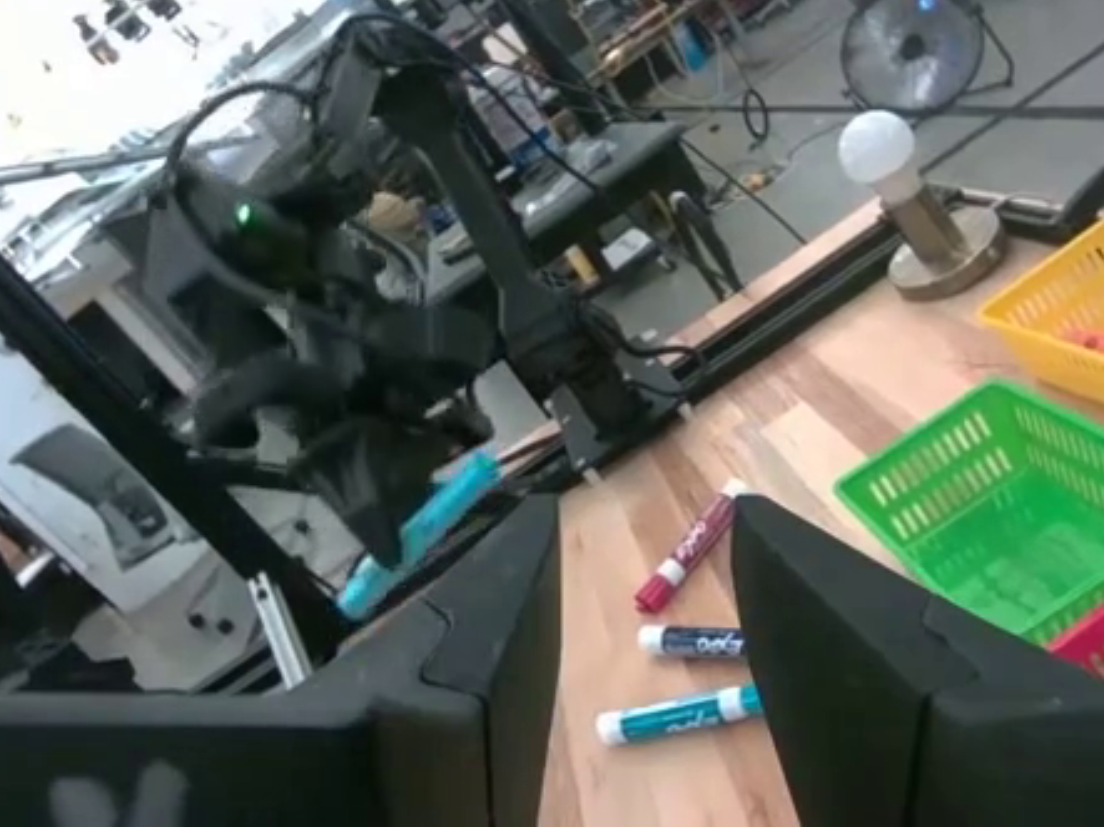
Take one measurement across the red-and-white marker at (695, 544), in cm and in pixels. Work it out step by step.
Physical size ≈ 12.1 cm
Endpoints: (641, 610), (744, 486)
Size in the image = √((744 - 641)² + (610 - 486)²) = 161 px
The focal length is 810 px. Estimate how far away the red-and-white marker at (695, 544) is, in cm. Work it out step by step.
Distance from the camera = focal length · physical size / size in the image = 810 · 12.1 / 161 = 60.9 cm
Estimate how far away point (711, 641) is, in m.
0.48
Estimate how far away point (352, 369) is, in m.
0.43
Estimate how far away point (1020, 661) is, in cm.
6.2
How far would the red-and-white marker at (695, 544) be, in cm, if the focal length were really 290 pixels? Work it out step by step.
Distance from the camera = focal length · physical size / size in the image = 290 · 12.1 / 161 = 21.8 cm
